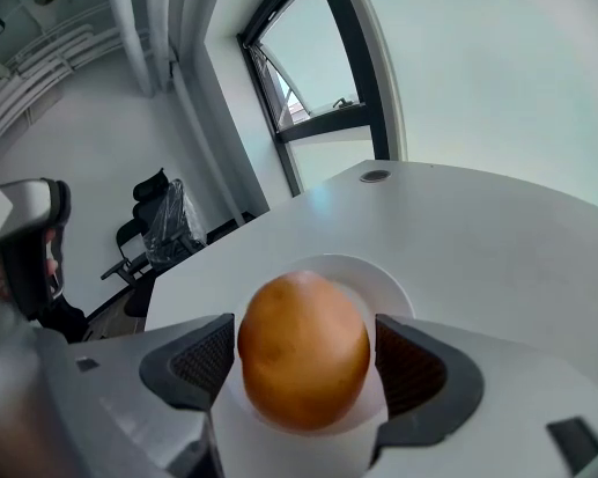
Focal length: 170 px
camera to the small white plate at (385, 280) distance pls
[cm] Round it. Number only. 14
Distance, the point at (200, 295) to the small white plate at (385, 280)? [cm] Round it. Number only. 23
Who's closer to the camera, the point at (240, 88) or the point at (138, 271)? point at (240, 88)
